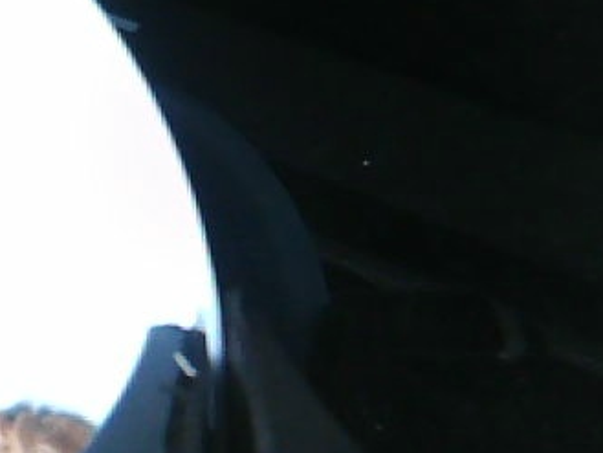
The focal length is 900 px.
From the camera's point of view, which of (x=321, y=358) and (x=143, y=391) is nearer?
(x=143, y=391)

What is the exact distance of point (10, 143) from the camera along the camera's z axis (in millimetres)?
132

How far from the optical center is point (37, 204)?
0.434 ft

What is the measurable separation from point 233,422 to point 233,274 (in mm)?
92

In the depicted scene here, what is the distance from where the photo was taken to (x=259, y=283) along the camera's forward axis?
7.28 inches

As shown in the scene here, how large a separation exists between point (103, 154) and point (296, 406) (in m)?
0.051

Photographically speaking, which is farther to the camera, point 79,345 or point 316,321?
point 316,321

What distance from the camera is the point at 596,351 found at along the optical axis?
6.93 inches

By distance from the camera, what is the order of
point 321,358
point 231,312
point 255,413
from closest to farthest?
1. point 255,413
2. point 231,312
3. point 321,358

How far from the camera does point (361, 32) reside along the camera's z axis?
0.188 m

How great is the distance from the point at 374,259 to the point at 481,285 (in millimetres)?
20

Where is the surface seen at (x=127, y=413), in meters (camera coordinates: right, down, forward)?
(-0.017, 0.018, 0.090)

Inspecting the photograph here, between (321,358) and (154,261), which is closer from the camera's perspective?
(154,261)

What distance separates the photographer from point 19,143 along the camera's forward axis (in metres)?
0.131

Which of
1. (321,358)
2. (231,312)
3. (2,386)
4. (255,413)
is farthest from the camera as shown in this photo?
(321,358)

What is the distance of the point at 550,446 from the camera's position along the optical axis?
0.175 metres

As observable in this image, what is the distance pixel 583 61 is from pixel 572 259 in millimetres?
39

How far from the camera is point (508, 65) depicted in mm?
184

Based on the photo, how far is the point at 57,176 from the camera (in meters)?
0.130

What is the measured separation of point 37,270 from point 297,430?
62mm

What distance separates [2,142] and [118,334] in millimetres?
34

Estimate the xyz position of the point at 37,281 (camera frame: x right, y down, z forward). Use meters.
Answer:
(-0.040, 0.009, 0.135)

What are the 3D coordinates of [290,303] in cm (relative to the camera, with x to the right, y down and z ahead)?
(-0.2, 1.5, 18.4)
